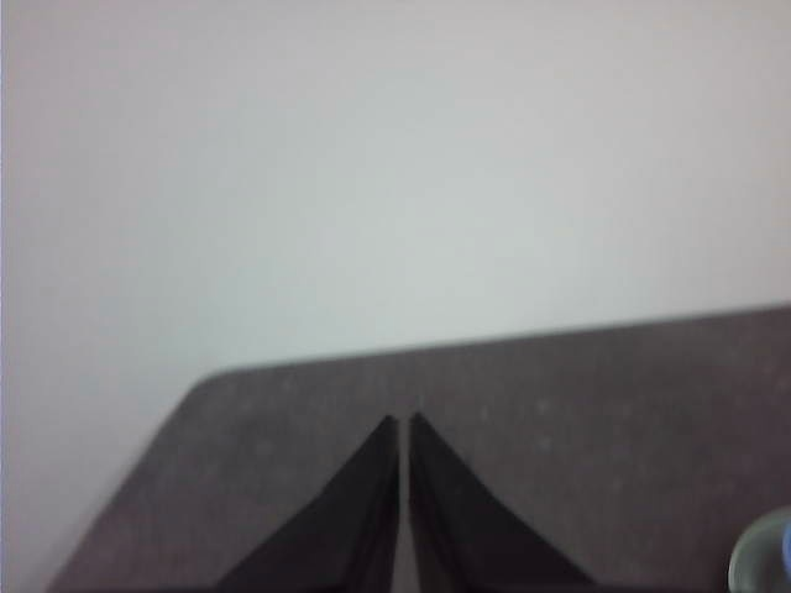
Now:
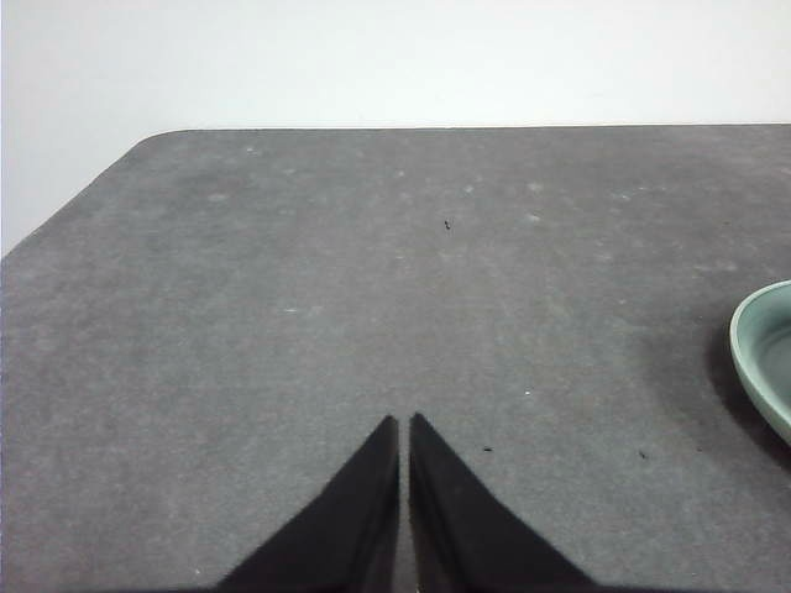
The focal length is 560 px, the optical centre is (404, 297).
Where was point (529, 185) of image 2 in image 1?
[538, 405]
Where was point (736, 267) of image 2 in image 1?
[733, 488]
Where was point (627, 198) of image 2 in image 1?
[626, 412]
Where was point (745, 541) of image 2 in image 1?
out of view
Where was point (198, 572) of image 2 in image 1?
out of view
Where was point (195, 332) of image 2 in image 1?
out of view
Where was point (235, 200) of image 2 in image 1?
[278, 448]
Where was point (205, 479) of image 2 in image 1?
out of view
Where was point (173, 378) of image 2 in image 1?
out of view
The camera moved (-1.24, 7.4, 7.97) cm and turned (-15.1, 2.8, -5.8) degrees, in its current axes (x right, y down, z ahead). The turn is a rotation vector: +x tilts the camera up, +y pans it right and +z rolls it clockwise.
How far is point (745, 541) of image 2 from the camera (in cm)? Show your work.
In image 1: out of view, so can't triangulate
Depth by eye ≈ 22.8 cm
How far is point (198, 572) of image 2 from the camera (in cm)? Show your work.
In image 1: out of view, so can't triangulate
Depth by eye ≈ 21.7 cm
